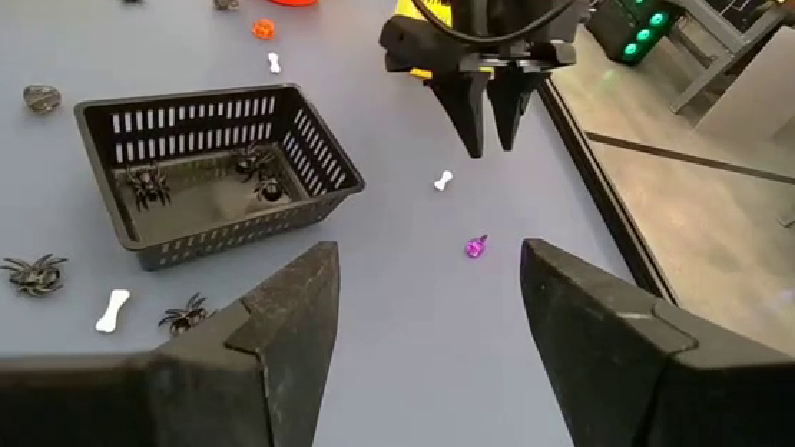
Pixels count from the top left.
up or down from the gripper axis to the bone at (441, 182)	down
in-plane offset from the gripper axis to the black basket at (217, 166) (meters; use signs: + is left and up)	[+0.137, -0.054]
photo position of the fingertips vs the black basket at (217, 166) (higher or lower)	lower
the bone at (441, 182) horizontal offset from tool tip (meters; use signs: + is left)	-0.042
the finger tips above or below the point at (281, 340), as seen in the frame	above
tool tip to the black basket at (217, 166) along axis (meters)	0.241
